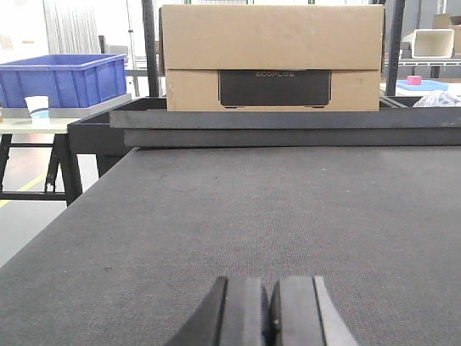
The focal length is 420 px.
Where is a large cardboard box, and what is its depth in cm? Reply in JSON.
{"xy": [272, 57], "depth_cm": 87.8}
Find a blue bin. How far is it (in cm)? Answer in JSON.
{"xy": [60, 77], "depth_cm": 140.6}
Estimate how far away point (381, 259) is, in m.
0.460
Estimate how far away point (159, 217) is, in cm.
57.2
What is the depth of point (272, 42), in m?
0.871
